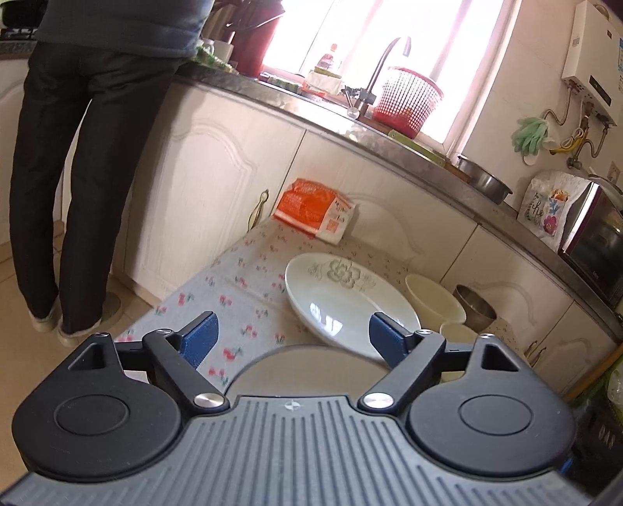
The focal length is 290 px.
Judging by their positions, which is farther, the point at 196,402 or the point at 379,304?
the point at 379,304

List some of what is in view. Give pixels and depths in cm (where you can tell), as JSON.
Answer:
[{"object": "person", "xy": [78, 155]}, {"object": "red basket", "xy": [409, 101], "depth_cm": 77.6}, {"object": "cherry-print tablecloth", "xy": [241, 280], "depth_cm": 29.2}, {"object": "steel basin", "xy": [485, 179], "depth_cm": 54.3}]

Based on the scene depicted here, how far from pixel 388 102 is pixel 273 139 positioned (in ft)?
1.658

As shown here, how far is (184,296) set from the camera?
235mm

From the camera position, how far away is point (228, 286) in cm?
27.5

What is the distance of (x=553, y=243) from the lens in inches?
22.81

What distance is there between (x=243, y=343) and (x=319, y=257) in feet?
0.559

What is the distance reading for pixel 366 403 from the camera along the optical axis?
6.2 centimetres

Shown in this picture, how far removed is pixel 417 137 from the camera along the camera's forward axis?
0.904 metres

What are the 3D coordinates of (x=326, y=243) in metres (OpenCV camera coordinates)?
(0.038, -0.014, 0.466)

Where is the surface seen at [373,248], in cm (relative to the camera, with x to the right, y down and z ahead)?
(13.2, -0.7, 53.2)

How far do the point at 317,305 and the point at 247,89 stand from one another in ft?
1.335

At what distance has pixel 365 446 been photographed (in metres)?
0.048

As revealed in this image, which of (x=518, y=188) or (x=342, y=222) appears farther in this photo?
(x=518, y=188)

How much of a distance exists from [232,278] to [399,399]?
245 millimetres

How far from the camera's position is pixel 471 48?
78.2cm

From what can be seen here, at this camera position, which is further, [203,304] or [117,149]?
[117,149]

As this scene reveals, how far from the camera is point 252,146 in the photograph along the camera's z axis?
53.0cm
